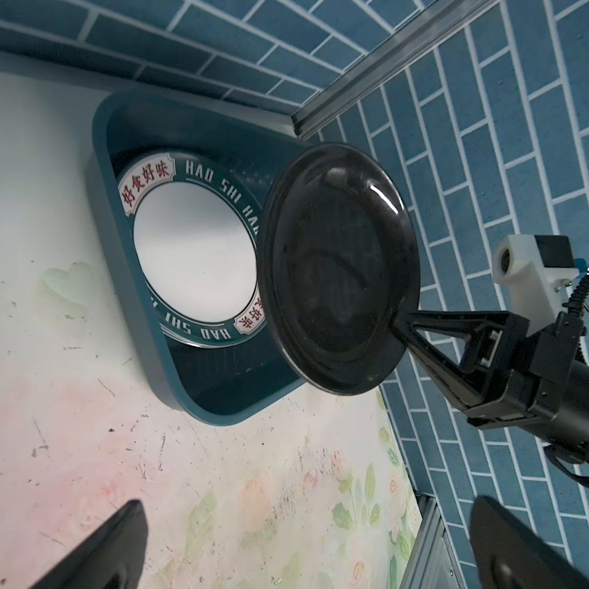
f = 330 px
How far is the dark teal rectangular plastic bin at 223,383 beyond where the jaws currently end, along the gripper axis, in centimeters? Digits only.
20.6
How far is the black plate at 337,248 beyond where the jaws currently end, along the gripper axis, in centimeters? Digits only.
14.1
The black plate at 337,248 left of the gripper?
Nope
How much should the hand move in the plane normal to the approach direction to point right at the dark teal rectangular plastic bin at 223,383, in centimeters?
8.6 left, then 11.9 down
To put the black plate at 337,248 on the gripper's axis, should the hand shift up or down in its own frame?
up
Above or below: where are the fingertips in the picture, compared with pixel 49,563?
Above
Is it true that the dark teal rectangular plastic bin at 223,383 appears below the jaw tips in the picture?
Nope
